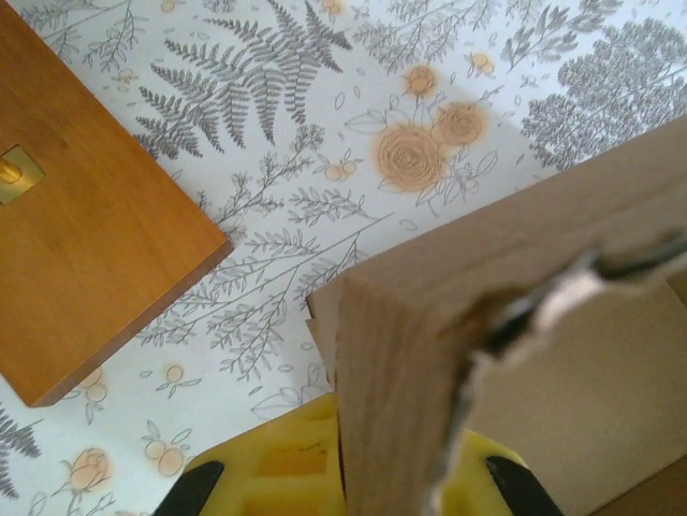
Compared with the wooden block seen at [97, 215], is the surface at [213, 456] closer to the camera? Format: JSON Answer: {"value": true}
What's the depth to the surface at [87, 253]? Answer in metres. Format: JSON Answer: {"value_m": 0.211}
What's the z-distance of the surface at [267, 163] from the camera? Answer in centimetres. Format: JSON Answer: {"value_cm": 25.0}
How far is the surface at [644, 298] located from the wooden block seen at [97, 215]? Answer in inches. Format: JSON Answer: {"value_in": 11.9}
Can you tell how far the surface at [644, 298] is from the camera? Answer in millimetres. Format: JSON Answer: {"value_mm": 235}
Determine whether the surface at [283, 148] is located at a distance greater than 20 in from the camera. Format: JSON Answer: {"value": false}
